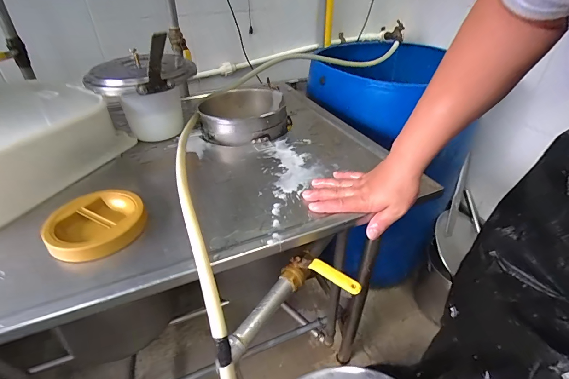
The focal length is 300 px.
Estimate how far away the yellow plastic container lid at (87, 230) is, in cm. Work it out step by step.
Edge pixels: (45, 246), (144, 206)
Actual size ≈ 16.5 cm
Apparent size = sqrt((144 - 45)^2 + (246 - 206)^2) = 107 px
Distance from the camera = focal length * actual size / apparent size = 300 * 16.5 / 107 = 46.3 cm
